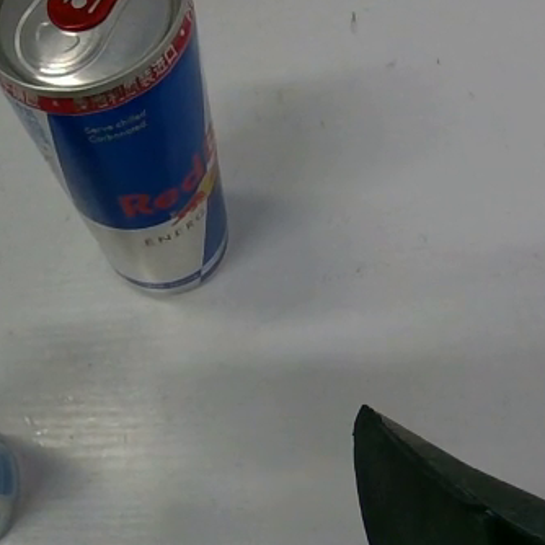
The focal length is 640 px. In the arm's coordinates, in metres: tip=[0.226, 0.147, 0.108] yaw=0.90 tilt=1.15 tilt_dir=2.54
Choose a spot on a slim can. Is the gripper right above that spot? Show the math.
Slim can: at (88, 41)
Where the gripper would land: (223, 467)
Gap right in the image ≈ -0.014 m
Gap up in the image ≈ 0.086 m
Image right, in the arm's axes = (cos(yaw), sin(yaw)) = (cos(0.90), sin(0.90)) = (0.622, 0.783)
Image up, in the arm's axes = (-sin(yaw), cos(yaw)) = (-0.783, 0.622)
Move = gap right × image right + gap up × image up = -0.014 × (0.622, 0.783) + 0.086 × (-0.783, 0.622) = (-0.076, 0.043) m
Target = tip + move = (0.226, 0.147) + (-0.076, 0.043) = (0.150, 0.190) m
Length of the move = √((-0.076)² + 0.043²) = 0.087 m
Lined up (within 0.02 m)? 0.087 ≥ 0.02, so no
